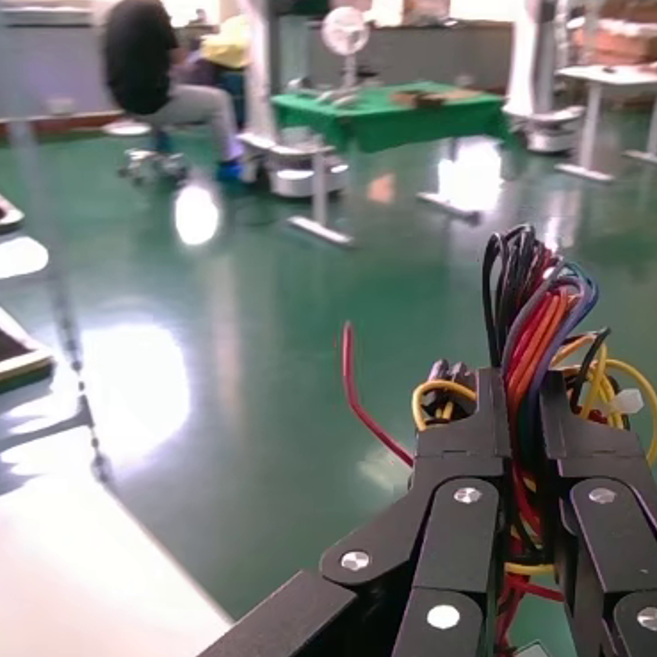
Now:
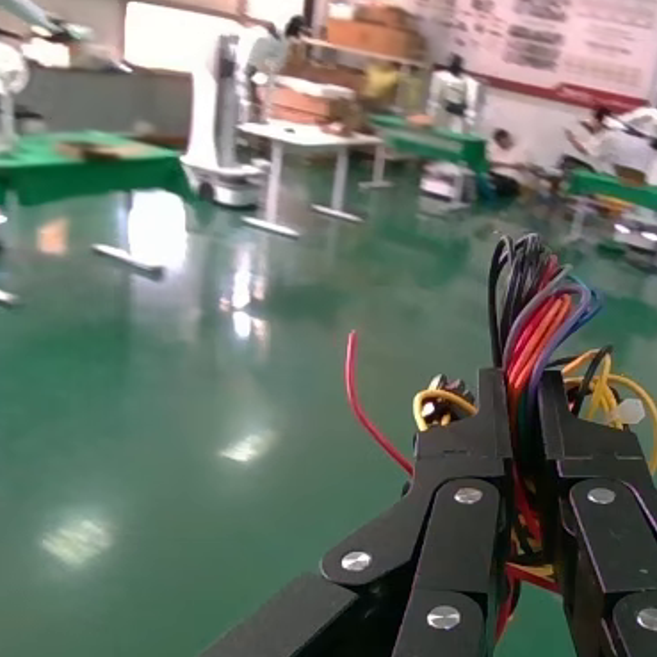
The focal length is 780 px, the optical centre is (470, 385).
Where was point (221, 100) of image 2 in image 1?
[541, 45]
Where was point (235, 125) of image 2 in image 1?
[553, 70]
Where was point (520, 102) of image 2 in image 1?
out of view
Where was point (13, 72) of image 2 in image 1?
[356, 32]
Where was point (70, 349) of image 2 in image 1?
[397, 290]
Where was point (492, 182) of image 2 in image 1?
out of view
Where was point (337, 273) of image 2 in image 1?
[648, 221]
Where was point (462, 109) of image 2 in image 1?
out of view
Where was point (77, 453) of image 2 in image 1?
[402, 389]
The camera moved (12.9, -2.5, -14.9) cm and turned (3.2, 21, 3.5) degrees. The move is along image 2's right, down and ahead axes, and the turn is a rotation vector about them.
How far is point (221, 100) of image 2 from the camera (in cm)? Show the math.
In image 1: (541, 45)
Lens distortion: small
Without the rotation = (541, 45) rotated by (-3.2, -21, -3.5) degrees = (231, 89)
Parallax in y = 89 - 100 = -11 px
Pixels from centre = 89 - 385 = -296 px
Depth = (focal length * move down - pixels from centre * move ahead) / parallax = (780 * (-2.5) - (-296) * (-14.9)) / (-11) = (-1950 - 4410.4) / (-11) = -6360.4 / (-11) = 578.2 cm
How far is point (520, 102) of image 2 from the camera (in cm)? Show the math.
In image 1: out of view, so can't triangulate
Depth by eye ≈ 795.9 cm
